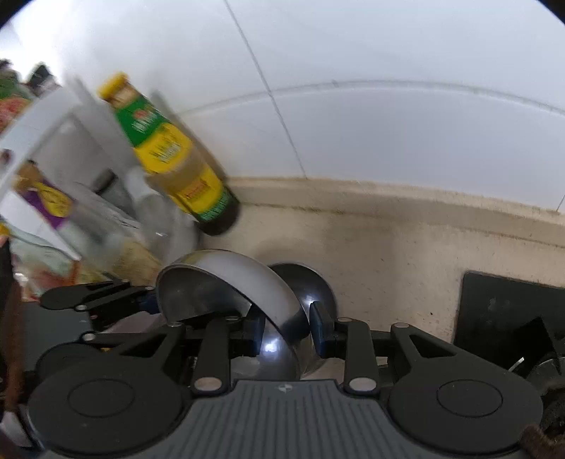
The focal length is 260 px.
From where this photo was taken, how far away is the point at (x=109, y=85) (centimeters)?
18.5 centimeters.
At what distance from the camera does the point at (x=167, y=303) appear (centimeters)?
16.8 centimeters.
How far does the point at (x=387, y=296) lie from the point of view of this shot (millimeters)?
243 millimeters.
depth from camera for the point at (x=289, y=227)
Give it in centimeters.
33.2 centimeters.
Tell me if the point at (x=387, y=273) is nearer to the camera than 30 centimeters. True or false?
True.
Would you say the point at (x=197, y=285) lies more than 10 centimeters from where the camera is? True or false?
True.
